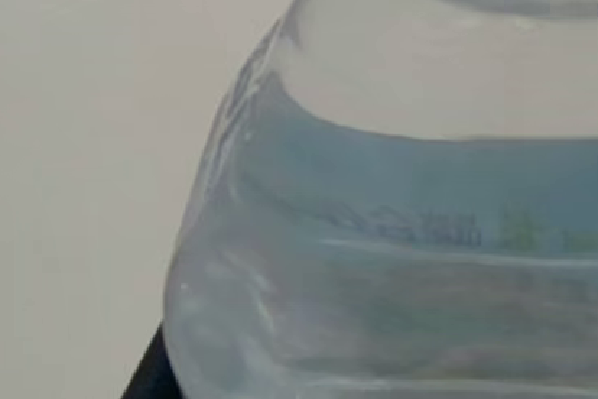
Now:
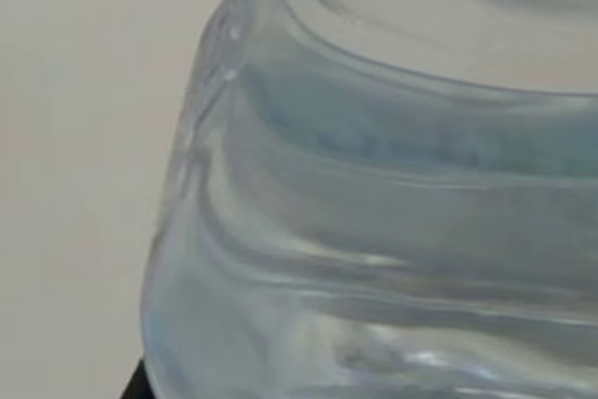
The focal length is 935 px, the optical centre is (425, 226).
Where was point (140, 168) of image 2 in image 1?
[107, 157]
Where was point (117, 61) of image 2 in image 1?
[84, 61]
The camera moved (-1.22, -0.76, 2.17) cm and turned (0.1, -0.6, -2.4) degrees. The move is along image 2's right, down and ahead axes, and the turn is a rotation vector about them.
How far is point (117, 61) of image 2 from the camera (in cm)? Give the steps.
Same point in image 1: (84, 61)
Lens distortion: small
Without the rotation = (84, 61) rotated by (-0.1, 0.6, 2.4) degrees = (102, 49)
Disparity in x = 102 − 117 = -15 px
Pixels from centre = 102 − 425 = -323 px
Depth = (focal length × move right − pixels from centre × move ahead) / disparity = (935 × (-1.22) − (-323) × 2.17) / (-15) = (-1140.7 − (-700.91)) / (-15) = -439.79 / (-15) = 29.3 cm
